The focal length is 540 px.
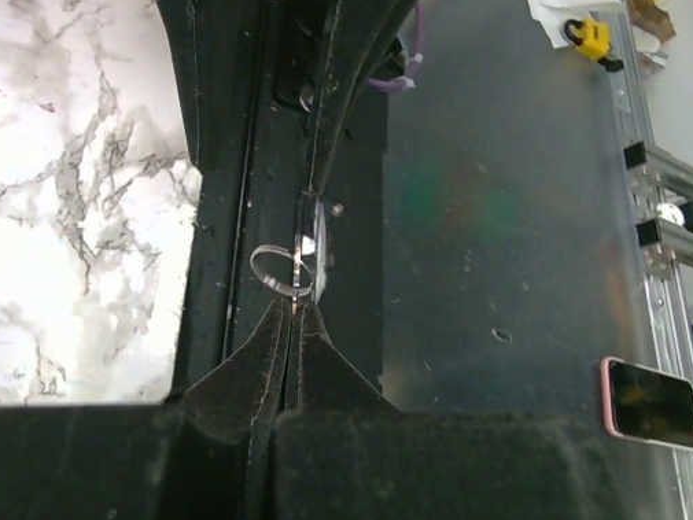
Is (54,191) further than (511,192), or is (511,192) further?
(511,192)

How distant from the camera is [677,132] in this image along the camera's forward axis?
2.045 m

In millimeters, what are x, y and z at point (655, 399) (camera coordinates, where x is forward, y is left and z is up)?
(596, -331, -150)

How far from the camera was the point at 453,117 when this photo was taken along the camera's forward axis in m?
0.553

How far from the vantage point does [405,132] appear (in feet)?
1.670

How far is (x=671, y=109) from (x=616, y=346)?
188.8cm

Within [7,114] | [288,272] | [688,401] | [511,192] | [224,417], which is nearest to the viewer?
[224,417]

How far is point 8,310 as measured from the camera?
296mm

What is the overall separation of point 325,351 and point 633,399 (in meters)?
0.573

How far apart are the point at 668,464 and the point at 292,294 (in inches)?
18.48

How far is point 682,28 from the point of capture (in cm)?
210.9

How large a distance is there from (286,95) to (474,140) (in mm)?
217

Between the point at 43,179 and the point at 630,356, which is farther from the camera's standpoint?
the point at 630,356

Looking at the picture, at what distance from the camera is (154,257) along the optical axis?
0.351 metres

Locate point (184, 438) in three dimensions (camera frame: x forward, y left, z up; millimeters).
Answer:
(41, 12, -14)

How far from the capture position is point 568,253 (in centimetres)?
59.4

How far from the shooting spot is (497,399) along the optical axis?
480mm

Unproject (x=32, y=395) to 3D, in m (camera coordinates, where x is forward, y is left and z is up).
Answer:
(0.292, 0.176, -0.076)

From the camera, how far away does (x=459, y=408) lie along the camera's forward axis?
45.4 cm

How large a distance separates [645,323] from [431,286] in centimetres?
32.0

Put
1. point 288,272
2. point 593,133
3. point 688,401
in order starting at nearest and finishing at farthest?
point 288,272
point 688,401
point 593,133

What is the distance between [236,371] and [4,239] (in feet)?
0.920

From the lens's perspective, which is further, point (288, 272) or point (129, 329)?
point (288, 272)
